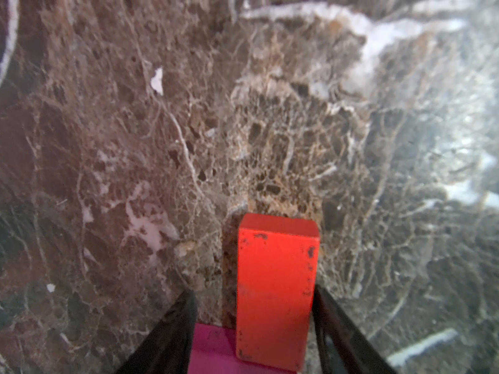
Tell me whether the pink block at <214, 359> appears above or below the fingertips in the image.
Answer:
below
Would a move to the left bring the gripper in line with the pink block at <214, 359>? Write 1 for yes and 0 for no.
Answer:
1
